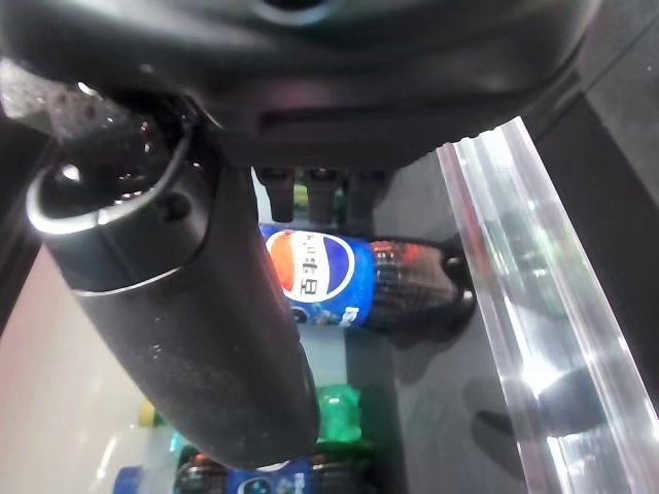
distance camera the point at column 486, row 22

~0.031 m

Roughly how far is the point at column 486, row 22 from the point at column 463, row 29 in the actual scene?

~0.002 m

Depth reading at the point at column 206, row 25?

~0.031 m

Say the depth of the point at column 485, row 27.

~0.031 m

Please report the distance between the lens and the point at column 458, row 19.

~0.031 m

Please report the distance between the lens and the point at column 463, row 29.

~0.031 m

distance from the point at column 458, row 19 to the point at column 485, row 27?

~0.003 m

